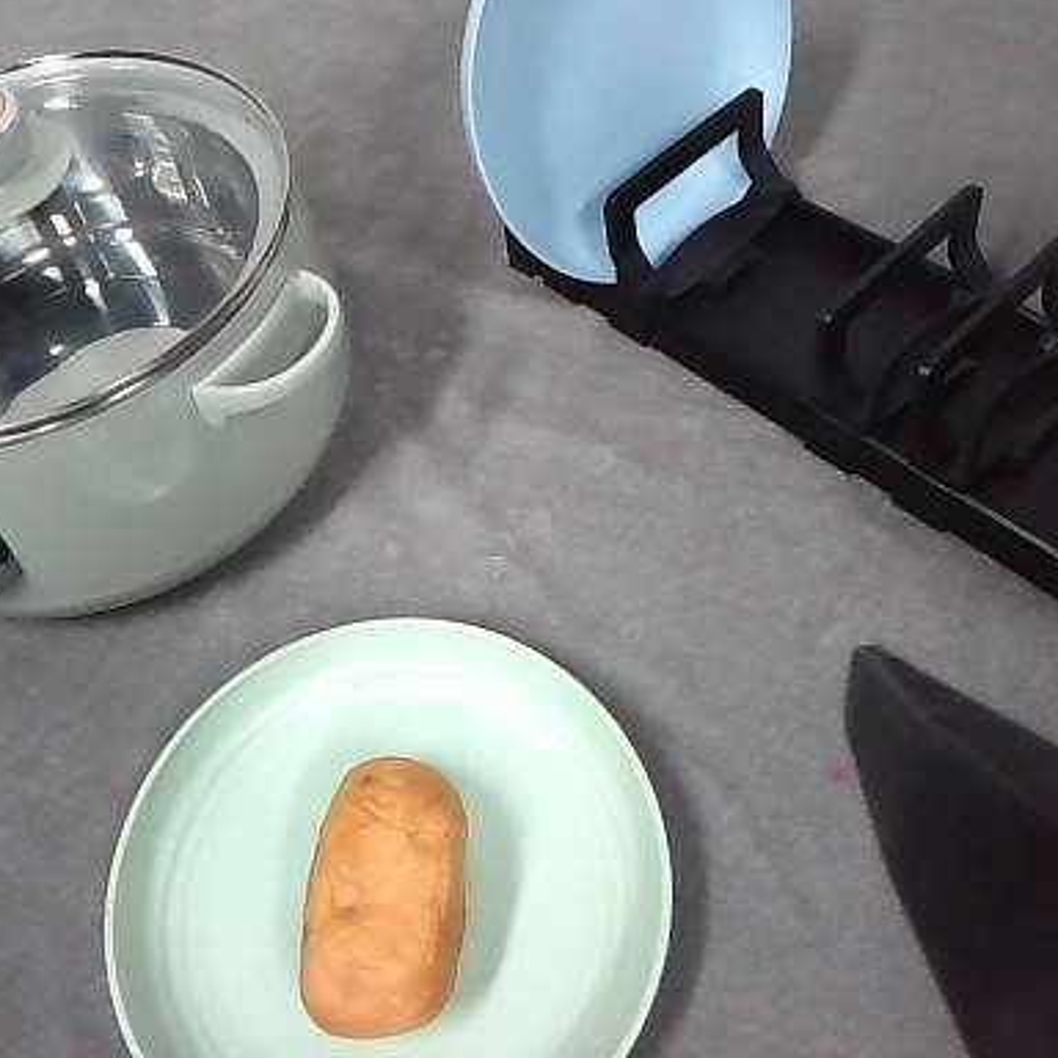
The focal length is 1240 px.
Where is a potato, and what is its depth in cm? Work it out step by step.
Location: (384, 918)
Endpoints: (307, 894), (464, 902)
Size in the image = √((464 - 307)² + (902 - 894)²) = 157 px
True size ≈ 5.2 cm
Depth = focal length × true size / size in the image = 1240 × 5.2 / 157 = 41.1 cm
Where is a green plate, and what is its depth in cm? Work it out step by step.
Location: (568, 844)
Endpoints: (119, 838), (665, 838)
Size in the image = 665 - 119 = 546 px
True size ≈ 19.7 cm
Depth = focal length × true size / size in the image = 1240 × 19.7 / 546 = 44.7 cm
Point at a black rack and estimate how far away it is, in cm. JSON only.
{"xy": [935, 409], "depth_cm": 50.7}
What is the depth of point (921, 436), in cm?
52.1
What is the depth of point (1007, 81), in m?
0.69
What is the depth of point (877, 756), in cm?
10.4
